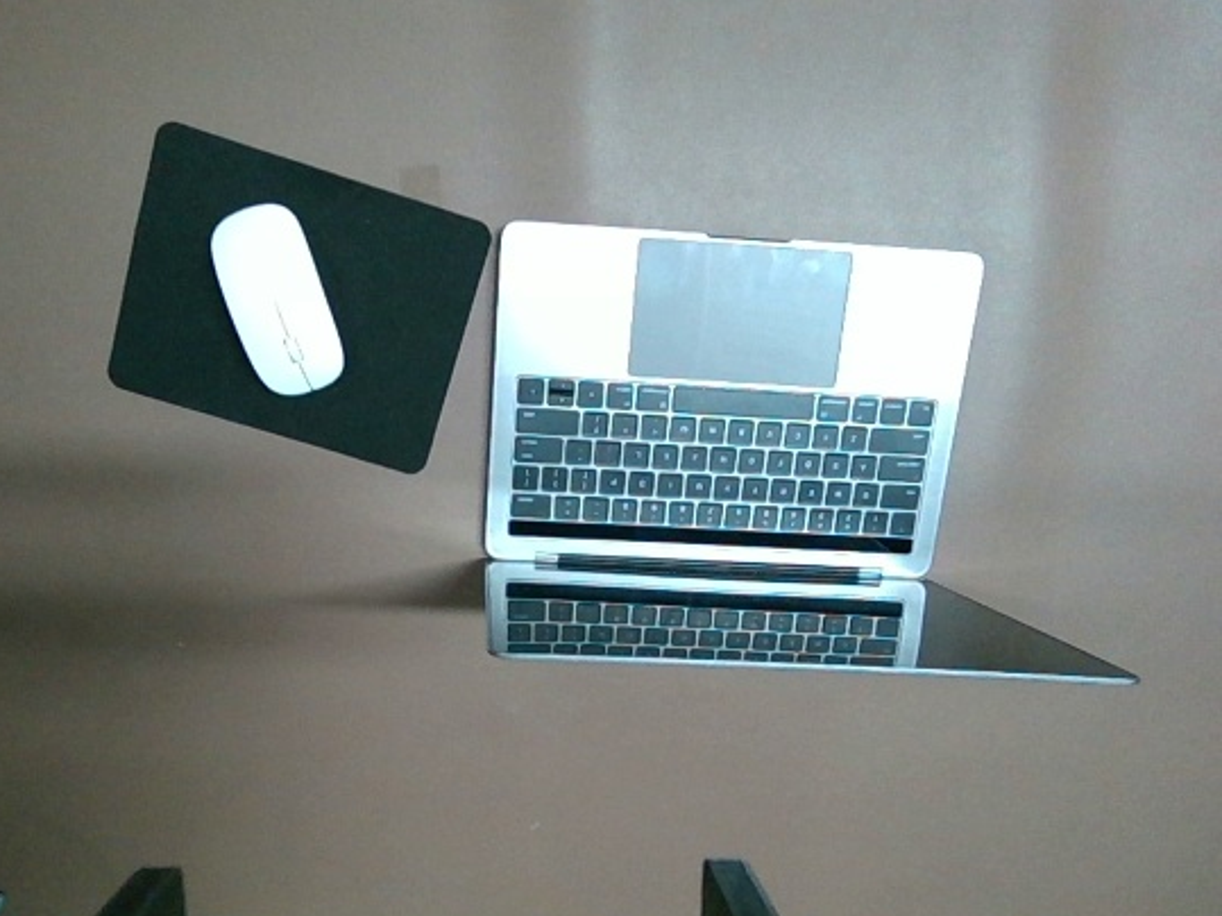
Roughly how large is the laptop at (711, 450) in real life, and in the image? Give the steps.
Real span ≈ 30.4 cm
Edges: (489, 436), (949, 465)
Span in the image = √((949 - 489)² + (465 - 436)²) = 461 px
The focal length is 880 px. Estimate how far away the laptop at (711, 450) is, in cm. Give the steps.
Depth = focal length × real span / span in the image = 880 × 30.4 / 461 = 58.0 cm
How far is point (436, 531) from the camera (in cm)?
58.0
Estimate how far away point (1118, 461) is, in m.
0.586
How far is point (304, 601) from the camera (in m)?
0.589
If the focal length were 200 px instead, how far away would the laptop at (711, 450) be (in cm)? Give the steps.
Depth = focal length × real span / span in the image = 200 × 30.4 / 461 = 13.2 cm
